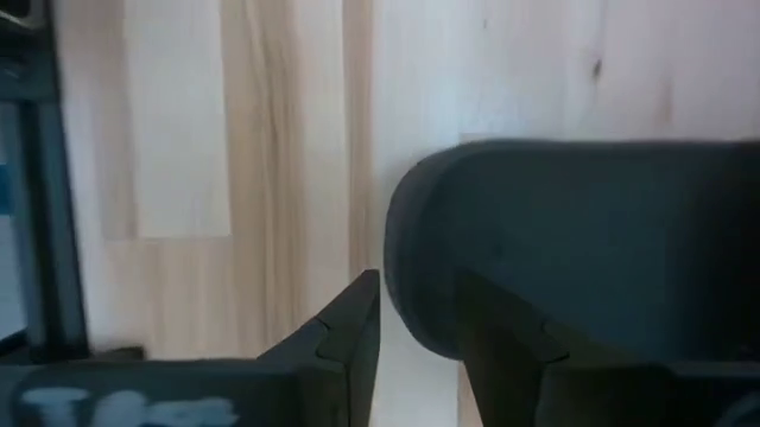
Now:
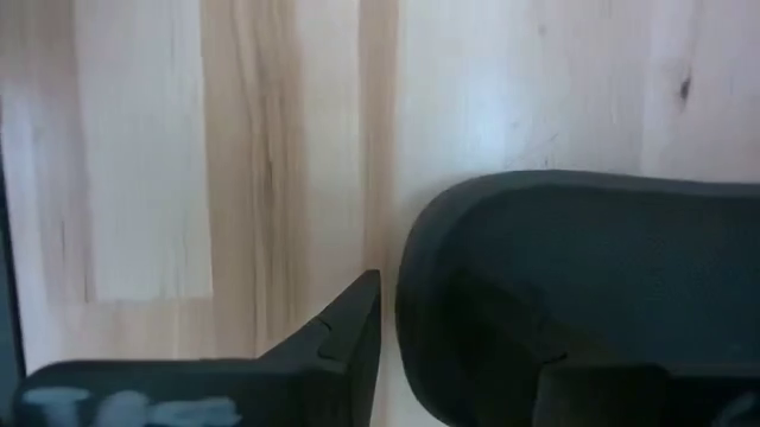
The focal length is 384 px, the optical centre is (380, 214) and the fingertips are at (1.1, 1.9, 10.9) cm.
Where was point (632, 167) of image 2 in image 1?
[558, 133]
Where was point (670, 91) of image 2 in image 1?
[585, 72]
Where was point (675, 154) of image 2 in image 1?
[591, 122]
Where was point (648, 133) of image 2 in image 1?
[569, 106]
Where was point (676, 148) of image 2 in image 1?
[591, 118]
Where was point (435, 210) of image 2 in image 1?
[413, 181]
